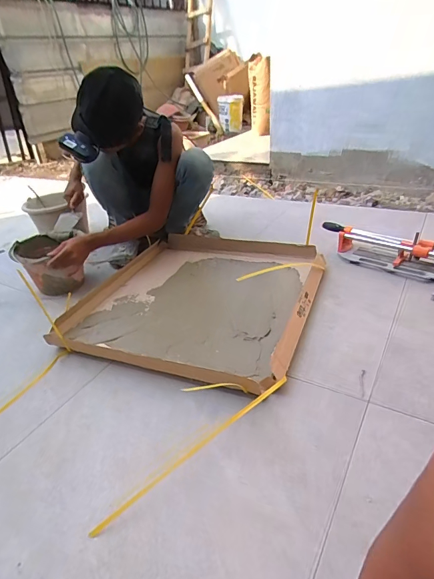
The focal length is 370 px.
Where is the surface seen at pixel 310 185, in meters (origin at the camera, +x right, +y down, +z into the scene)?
(0.551, -0.615, 2.214)

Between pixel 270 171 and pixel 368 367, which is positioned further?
pixel 270 171

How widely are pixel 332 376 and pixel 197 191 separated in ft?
2.564

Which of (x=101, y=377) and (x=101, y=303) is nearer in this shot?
(x=101, y=377)

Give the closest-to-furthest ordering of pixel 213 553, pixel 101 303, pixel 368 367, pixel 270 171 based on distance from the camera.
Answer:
pixel 213 553
pixel 368 367
pixel 101 303
pixel 270 171

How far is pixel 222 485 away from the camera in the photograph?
64.6cm

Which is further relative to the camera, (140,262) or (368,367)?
(140,262)

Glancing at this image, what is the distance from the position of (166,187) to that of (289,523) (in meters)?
1.106

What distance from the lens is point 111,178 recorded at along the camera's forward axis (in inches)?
49.13

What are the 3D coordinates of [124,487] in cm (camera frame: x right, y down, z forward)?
(-16.3, 34.8, 66.0)

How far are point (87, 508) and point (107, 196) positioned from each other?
3.201ft

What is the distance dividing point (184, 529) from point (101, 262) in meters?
1.048

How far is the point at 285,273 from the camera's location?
119.0 cm

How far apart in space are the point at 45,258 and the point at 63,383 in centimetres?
44.2

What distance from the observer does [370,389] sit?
2.642 feet

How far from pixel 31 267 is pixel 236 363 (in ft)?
2.409

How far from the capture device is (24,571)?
563 millimetres

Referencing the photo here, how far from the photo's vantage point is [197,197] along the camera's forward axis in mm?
1333

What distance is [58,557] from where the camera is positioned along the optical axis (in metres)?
0.577

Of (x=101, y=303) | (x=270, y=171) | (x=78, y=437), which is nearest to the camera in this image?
(x=78, y=437)

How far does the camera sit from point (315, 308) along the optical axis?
106.4cm

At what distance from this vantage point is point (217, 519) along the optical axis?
0.602m

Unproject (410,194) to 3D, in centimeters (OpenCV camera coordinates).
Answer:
(102.0, -50.3, 197.5)
